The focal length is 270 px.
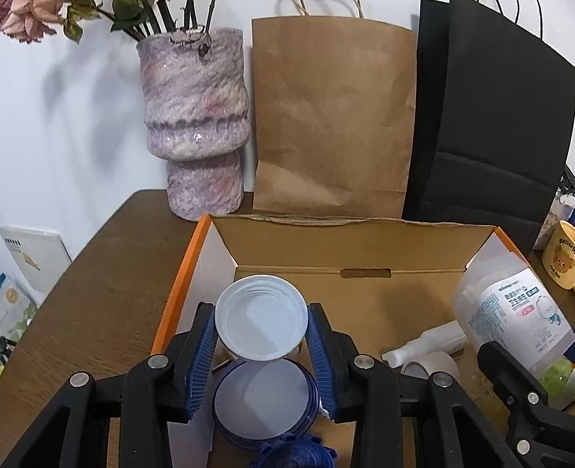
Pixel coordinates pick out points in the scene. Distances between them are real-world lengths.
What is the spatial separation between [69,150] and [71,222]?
20.2cm

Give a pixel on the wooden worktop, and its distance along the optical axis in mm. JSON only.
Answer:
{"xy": [108, 260], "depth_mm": 275}

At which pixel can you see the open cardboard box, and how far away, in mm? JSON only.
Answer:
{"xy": [351, 242], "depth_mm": 260}

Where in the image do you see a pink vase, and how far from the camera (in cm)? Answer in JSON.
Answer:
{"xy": [194, 123], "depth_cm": 25.4}

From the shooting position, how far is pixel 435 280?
276 millimetres

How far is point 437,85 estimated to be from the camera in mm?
238

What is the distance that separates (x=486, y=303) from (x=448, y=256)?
0.172 meters

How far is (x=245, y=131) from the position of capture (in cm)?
30.0

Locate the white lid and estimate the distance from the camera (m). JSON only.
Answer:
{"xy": [261, 329], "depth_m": 0.108}

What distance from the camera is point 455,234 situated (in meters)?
0.257

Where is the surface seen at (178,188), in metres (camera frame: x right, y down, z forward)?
(-0.136, -0.058, 0.319)

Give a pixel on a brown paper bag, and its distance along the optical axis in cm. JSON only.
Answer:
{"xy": [333, 114], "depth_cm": 29.7}

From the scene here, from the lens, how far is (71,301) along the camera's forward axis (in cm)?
21.8

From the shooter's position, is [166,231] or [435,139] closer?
[435,139]

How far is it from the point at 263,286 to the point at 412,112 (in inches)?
11.52

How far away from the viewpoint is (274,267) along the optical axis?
0.905ft

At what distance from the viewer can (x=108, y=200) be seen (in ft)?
1.519

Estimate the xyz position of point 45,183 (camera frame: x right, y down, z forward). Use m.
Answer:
(-0.563, -0.125, 0.442)

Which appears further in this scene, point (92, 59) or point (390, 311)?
point (92, 59)

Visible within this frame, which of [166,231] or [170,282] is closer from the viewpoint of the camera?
[170,282]

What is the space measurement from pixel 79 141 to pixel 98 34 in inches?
8.36

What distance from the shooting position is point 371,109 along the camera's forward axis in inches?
11.27

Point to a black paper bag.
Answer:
[496,123]
